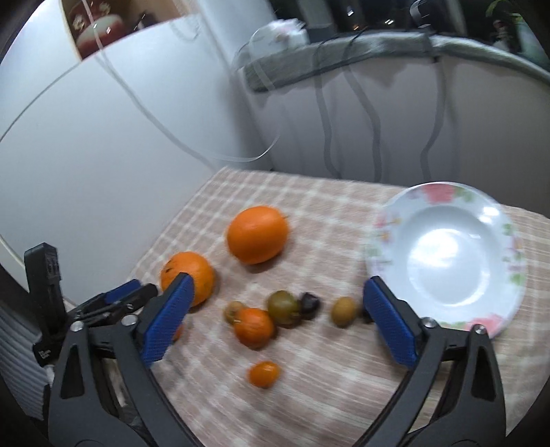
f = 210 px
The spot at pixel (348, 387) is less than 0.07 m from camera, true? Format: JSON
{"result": false}

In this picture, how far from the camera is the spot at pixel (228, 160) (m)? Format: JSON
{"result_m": 0.506}

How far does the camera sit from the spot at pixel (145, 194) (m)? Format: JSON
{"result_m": 0.354}

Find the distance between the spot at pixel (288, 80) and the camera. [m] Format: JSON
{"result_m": 0.388}

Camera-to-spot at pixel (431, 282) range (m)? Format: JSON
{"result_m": 0.155}

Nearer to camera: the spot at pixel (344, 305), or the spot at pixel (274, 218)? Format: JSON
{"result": "spot at pixel (344, 305)"}

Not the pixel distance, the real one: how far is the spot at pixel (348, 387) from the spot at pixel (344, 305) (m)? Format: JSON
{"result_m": 0.076}

